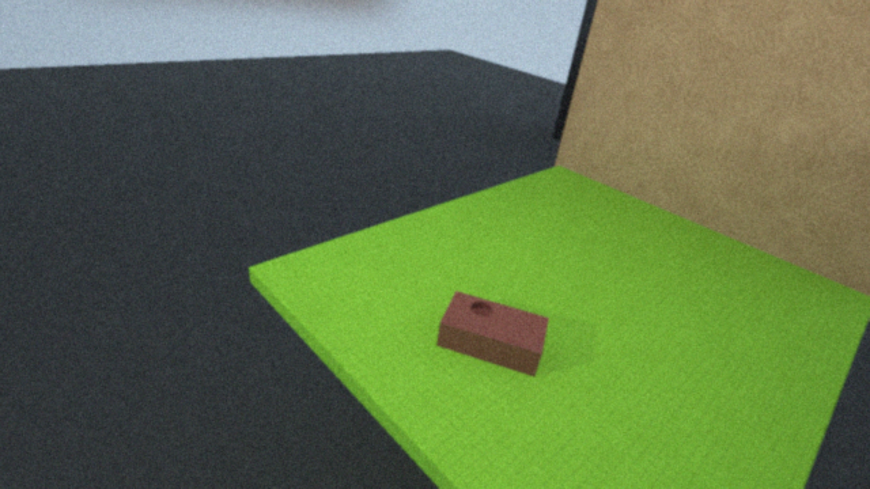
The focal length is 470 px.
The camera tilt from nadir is 59°.
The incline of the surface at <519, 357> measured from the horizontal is 90°.
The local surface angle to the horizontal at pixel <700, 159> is 90°.
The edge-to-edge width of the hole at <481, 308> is 0.029 meters.
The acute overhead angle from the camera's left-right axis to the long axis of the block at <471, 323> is 18°.
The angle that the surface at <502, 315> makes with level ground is 0°.
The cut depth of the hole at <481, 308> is 0.011 meters.
